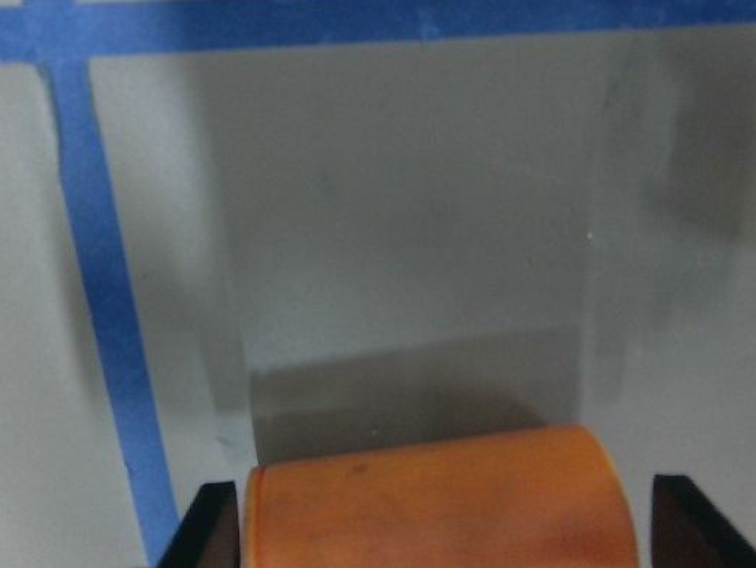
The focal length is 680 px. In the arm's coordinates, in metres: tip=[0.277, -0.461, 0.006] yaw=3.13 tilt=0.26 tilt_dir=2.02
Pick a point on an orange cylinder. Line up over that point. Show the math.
Orange cylinder: pixel (507, 514)
Where the gripper would land: (438, 493)
Error right in the picture ≈ 0.011 m
Error up in the picture ≈ 0.009 m (measured parallel to the ground, though from here the point appears below the landing spot)
Picture right, in the arm's axes = (cos(yaw), sin(yaw)) = (cos(3.13), sin(3.13)) = (-1.000, 0.012)
Picture up, in the arm's axes = (-sin(yaw), cos(yaw)) = (-0.012, -1.000)
Move = error right × picture right + error up × picture up = 0.011 × (-1.000, 0.012) + 0.009 × (-0.012, -1.000) = (-0.011, -0.009) m
Target = tip + move = (0.277, -0.461) + (-0.011, -0.009) = (0.266, -0.470) m
Length of the move = √((-0.011)² + (-0.009)²) = 0.014 m
Lined up before moving (within 0.02 m)? 0.014 < 0.02, so yes
